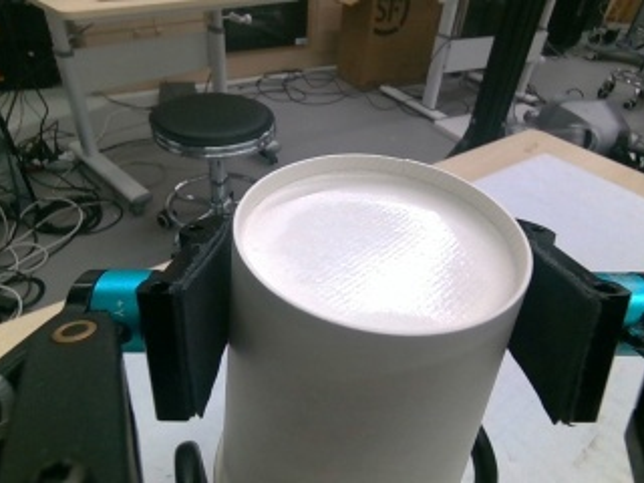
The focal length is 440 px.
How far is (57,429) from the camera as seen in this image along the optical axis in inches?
1.93

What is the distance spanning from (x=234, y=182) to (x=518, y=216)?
1289mm

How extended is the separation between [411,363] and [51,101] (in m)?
2.59

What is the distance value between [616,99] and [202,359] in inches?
133.80

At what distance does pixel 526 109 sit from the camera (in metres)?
2.24

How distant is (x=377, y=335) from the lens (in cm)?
6.7

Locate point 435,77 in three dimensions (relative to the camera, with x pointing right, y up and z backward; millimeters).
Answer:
(558, 806, -2132)

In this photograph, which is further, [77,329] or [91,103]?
[91,103]

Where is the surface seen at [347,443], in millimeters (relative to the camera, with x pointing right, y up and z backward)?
(5, -37, -79)

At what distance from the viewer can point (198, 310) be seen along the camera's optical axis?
3.05 inches

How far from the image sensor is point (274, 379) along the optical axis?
3.13 inches

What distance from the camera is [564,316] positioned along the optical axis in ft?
0.26

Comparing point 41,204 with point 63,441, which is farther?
point 41,204

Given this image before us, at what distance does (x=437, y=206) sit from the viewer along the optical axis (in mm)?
102

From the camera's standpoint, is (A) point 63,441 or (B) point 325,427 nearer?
(A) point 63,441

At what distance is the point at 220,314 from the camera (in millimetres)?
87

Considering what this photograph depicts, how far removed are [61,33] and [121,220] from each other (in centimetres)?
60.1

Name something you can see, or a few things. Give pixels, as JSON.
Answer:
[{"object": "white cylinder", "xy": [379, 333]}]
